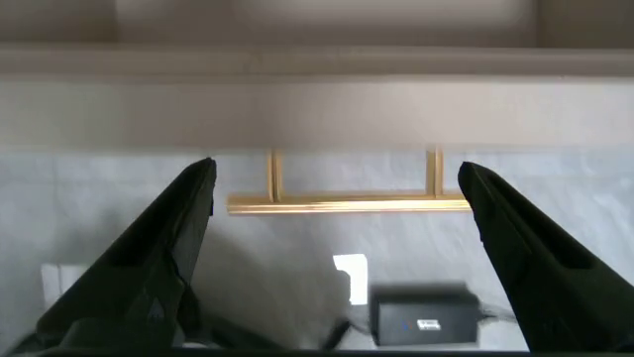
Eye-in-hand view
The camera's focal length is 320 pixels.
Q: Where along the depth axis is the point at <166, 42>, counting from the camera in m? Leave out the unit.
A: 0.260
